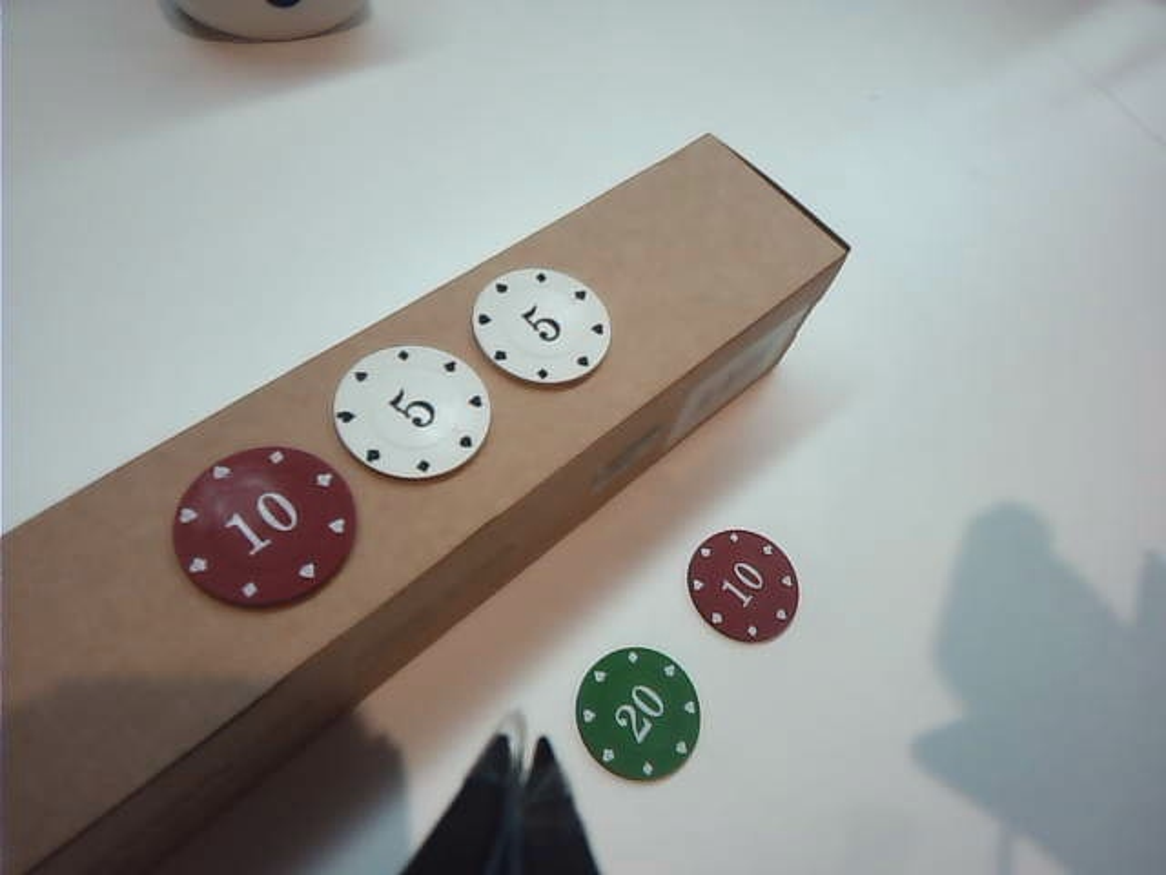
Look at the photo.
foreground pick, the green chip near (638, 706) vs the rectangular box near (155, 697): the rectangular box
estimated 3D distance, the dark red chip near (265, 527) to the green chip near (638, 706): 12.6 centimeters
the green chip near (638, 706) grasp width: 3.8 centimeters
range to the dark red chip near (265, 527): 18.8 centimeters
